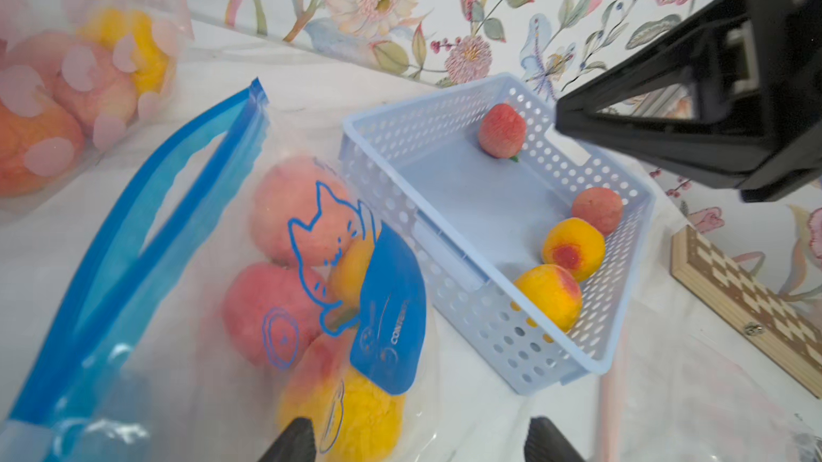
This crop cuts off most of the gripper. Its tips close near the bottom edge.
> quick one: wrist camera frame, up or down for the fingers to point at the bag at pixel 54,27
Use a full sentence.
Aiming the end effector at the bag at pixel 54,27 requires, in the camera image, a move up.
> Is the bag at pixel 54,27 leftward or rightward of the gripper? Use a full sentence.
With respect to the fingers, the bag at pixel 54,27 is located on the left.
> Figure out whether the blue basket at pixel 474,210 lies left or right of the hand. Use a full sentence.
Relative to the end effector, the blue basket at pixel 474,210 falls on the right.
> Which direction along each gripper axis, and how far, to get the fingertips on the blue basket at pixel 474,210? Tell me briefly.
Go 6.0 centimeters right, 7.2 centimeters down and 31.7 centimeters forward.
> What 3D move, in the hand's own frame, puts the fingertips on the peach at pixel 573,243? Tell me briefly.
It's 15.6 centimeters right, 8.4 centimeters down and 26.3 centimeters forward.
